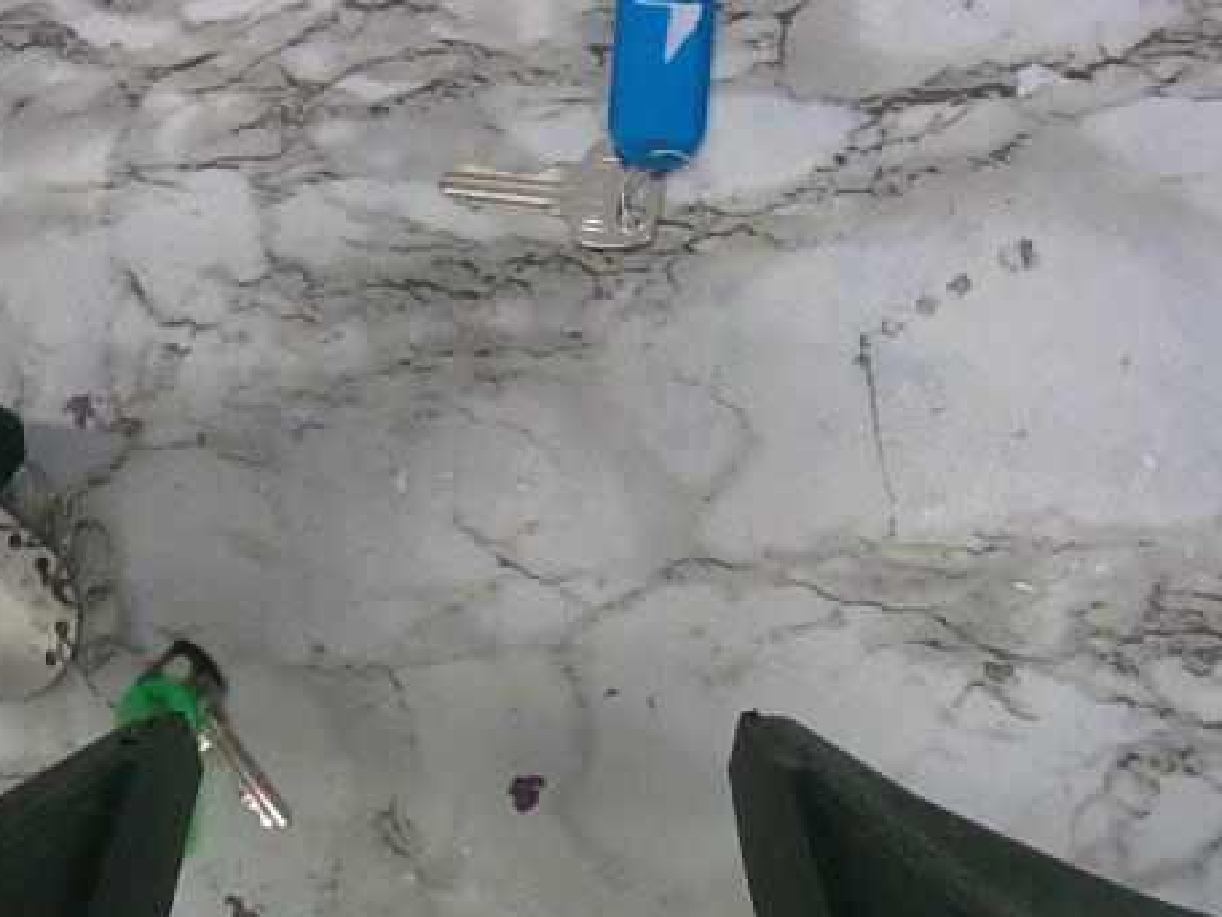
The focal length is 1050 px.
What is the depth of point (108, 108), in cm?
27.3
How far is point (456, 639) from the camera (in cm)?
24.6
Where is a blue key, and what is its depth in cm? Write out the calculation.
Location: (665, 12)
Edge pixels: (616, 59), (712, 66)
Size in pixels = sqrt((712 - 616)^2 + (66 - 59)^2) = 96 px
Physical size: about 2.1 cm
Depth = focal length * physical size / size in pixels = 1050 * 2.1 / 96 = 23.0 cm
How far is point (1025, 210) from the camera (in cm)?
21.7
